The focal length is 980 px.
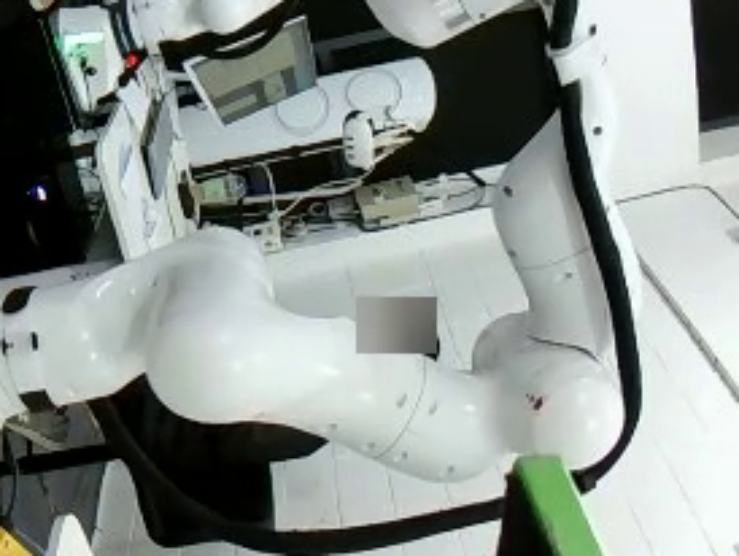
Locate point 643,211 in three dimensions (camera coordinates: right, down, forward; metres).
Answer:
(1.324, -0.303, 4.581)

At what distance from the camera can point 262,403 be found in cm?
78.7

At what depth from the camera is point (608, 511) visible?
2996 mm

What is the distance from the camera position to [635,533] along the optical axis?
289.0cm

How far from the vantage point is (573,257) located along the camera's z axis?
2.787 feet

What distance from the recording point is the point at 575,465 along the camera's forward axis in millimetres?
835

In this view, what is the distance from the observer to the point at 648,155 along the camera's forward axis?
484.3 centimetres

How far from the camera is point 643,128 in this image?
4.778 m

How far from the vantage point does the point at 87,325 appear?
2.687ft

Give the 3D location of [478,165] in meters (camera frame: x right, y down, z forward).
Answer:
(0.596, -0.596, 5.228)

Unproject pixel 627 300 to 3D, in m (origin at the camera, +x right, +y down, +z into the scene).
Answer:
(0.225, 0.021, 0.833)

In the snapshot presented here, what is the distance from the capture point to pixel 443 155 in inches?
203.89

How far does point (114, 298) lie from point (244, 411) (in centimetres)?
15.7
